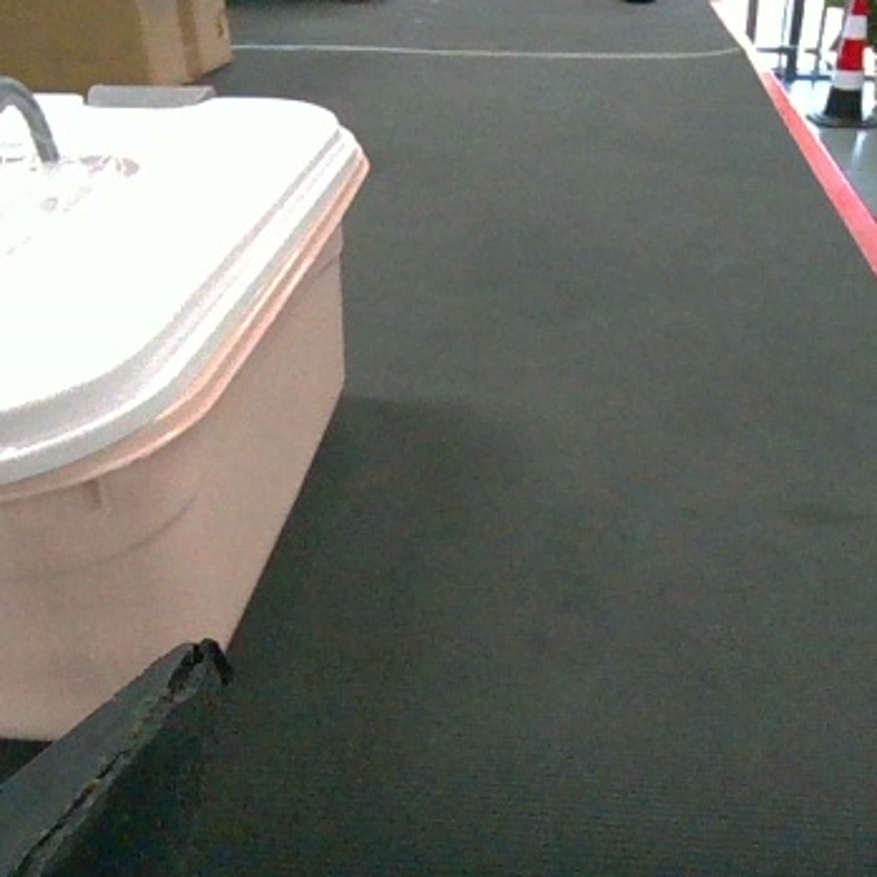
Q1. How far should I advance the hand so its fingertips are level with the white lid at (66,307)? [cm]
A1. 20.6 centimetres.

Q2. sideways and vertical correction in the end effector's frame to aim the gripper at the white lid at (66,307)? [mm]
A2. 155 millimetres left / 47 millimetres down.

